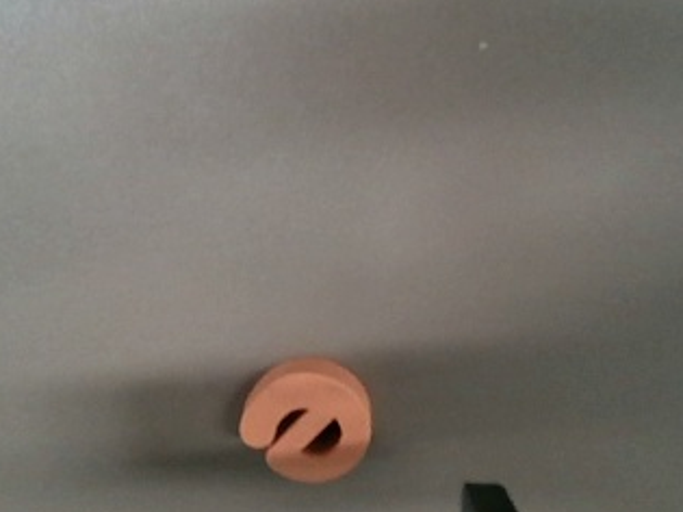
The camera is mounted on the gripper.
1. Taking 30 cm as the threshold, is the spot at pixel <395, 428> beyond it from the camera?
no
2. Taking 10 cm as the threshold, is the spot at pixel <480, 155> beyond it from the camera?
yes
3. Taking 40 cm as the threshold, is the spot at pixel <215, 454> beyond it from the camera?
no
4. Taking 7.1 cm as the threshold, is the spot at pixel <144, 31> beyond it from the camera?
yes
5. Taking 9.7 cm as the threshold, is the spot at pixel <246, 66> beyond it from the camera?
yes
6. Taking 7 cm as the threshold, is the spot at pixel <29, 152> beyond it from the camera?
yes
